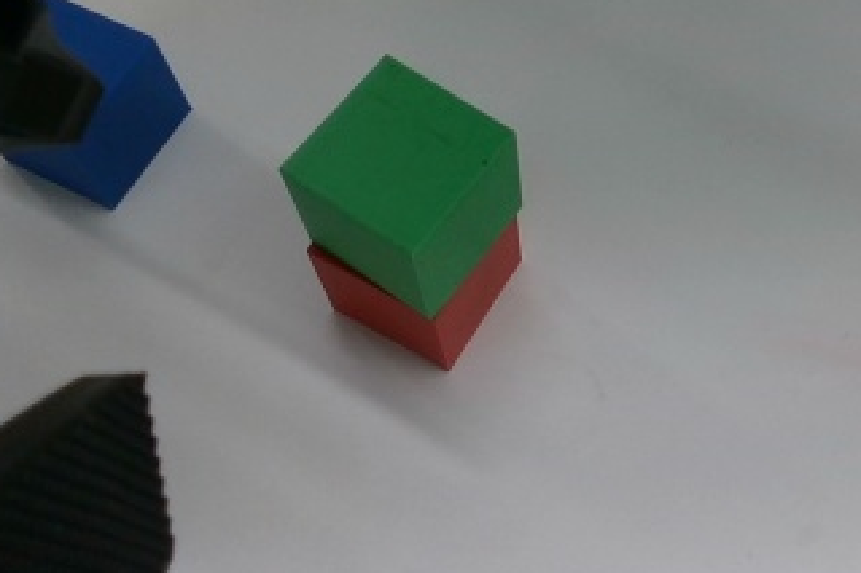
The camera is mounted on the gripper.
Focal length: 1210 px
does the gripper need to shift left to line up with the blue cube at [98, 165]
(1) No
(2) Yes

(2) Yes

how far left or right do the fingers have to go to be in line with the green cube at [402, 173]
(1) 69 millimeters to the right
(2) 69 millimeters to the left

(2) 69 millimeters to the left

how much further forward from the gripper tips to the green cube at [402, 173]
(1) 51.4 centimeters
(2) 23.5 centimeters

(2) 23.5 centimeters

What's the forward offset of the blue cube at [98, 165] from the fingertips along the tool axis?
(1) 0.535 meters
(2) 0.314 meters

(2) 0.314 meters

